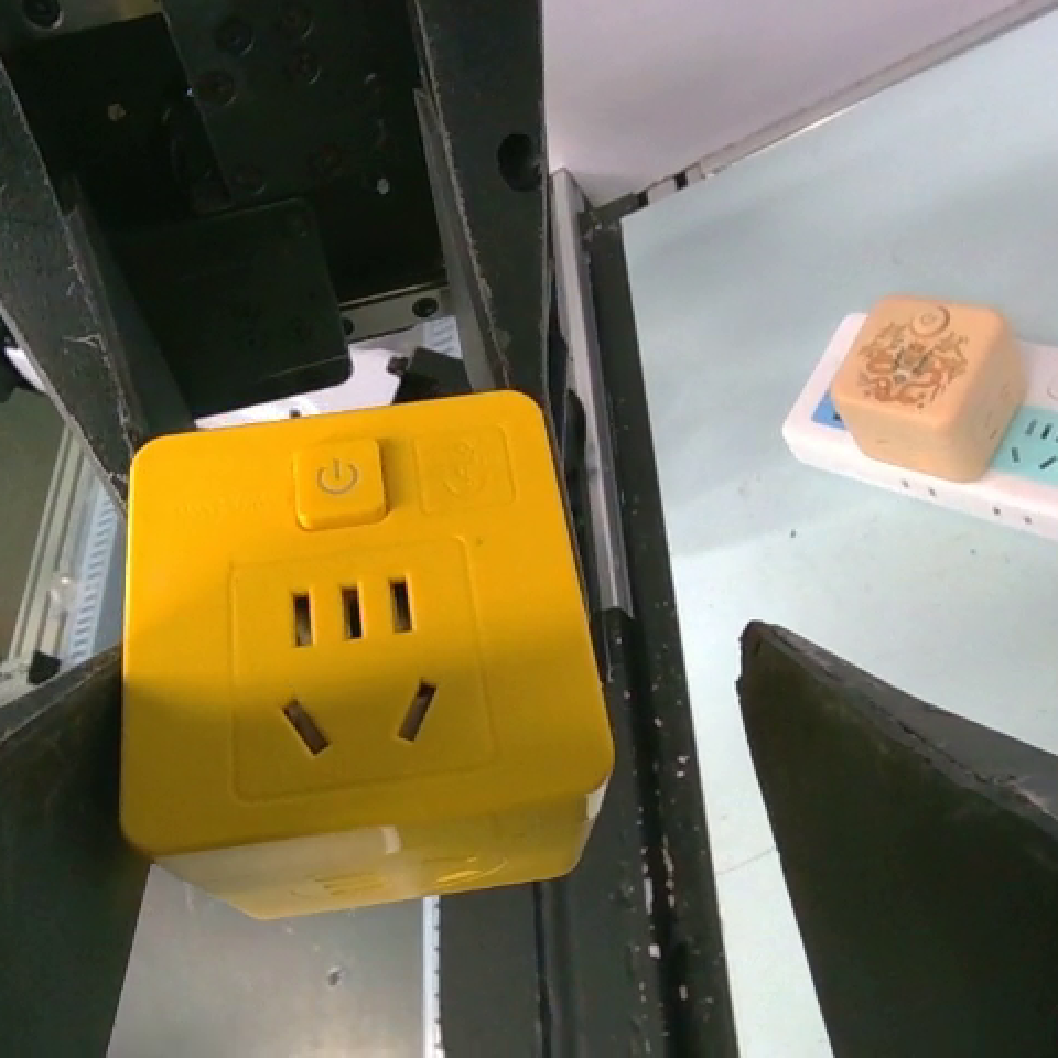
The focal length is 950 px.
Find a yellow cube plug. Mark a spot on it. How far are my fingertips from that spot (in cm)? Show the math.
Where the fingertips would meet: pixel (460, 642), depth: about 14.9 cm
Yellow cube plug: pixel (369, 748), depth: about 10.9 cm
Forward = object depth - fingertip depth = 10.9 - 14.9 = -4.0 cm
Right of the fingertips: about -1.0 cm
Down from the fingertips: about 0.8 cm
Total distance = sqrt(forward^2 + right^2 + down^2) = sqrt((-4.0)^2 + (-1.0)^2 + 0.8^2) = 4.2 cm
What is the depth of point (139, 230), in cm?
18.2
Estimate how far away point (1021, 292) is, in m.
0.47
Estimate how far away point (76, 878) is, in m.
0.11
